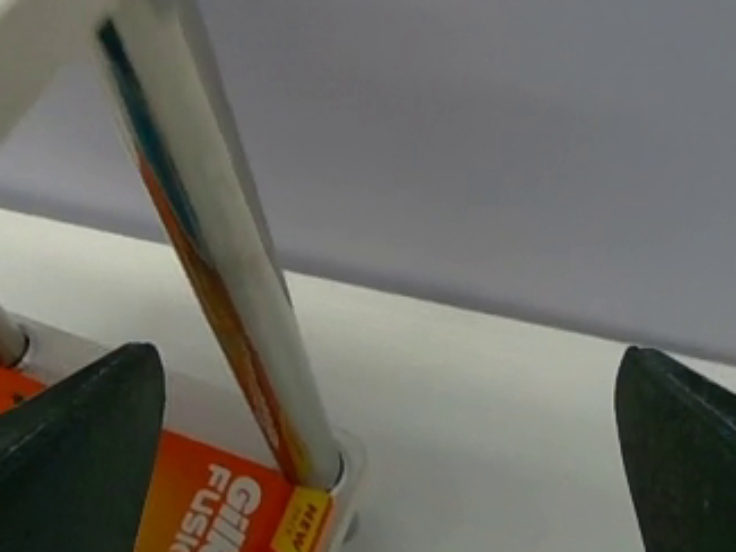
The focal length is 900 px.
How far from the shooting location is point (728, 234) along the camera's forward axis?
0.372 metres

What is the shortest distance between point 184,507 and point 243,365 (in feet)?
0.319

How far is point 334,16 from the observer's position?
1.108ft

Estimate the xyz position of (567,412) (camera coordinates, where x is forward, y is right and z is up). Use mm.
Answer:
(444, 99, -68)

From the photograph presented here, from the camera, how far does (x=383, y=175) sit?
0.413 meters

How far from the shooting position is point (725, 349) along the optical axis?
1.455 feet

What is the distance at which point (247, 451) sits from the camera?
36.2cm

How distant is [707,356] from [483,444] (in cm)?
12.5

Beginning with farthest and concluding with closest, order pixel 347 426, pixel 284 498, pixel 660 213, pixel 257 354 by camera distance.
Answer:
pixel 347 426
pixel 660 213
pixel 284 498
pixel 257 354

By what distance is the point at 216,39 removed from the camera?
1.213 feet

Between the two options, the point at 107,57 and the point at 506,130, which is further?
the point at 506,130

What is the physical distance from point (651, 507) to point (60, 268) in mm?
452

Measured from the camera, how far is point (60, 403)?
114mm

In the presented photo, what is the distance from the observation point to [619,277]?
0.420m

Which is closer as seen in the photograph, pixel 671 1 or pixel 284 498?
pixel 671 1

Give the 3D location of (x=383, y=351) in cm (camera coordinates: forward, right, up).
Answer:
(47.3, 0.9, -4.0)
